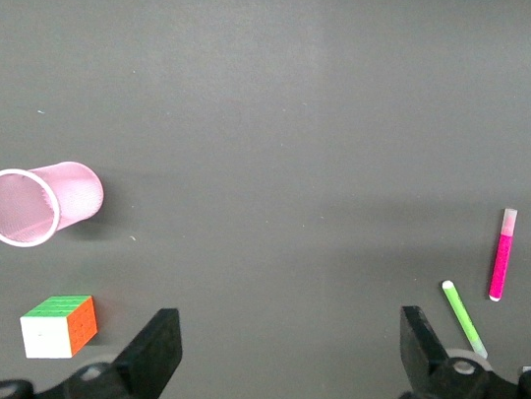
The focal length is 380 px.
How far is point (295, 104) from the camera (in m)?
0.490
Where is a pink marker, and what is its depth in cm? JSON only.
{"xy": [505, 238], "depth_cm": 51.7}
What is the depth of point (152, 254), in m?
0.536
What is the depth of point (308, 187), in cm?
51.2
